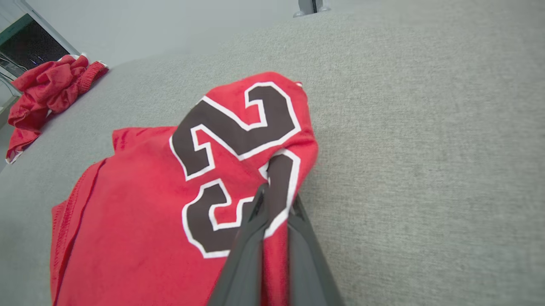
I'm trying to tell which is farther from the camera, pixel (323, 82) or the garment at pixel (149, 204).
Pixel (323, 82).
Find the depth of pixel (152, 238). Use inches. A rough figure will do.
5 in.
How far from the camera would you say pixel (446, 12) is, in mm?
203 mm.
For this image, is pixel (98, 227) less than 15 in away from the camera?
Yes.
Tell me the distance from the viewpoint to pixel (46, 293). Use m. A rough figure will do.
0.17 m.
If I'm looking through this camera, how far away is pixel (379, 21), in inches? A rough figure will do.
9 in.
